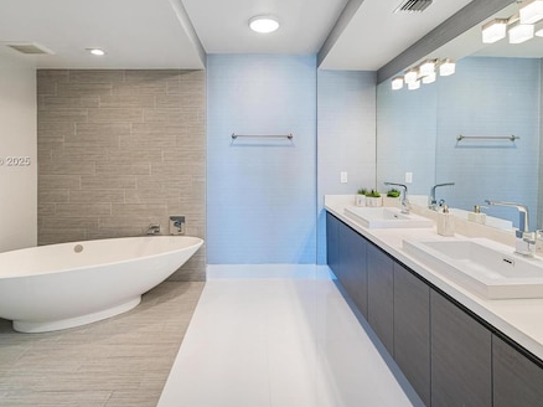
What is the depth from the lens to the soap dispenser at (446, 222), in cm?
239.6
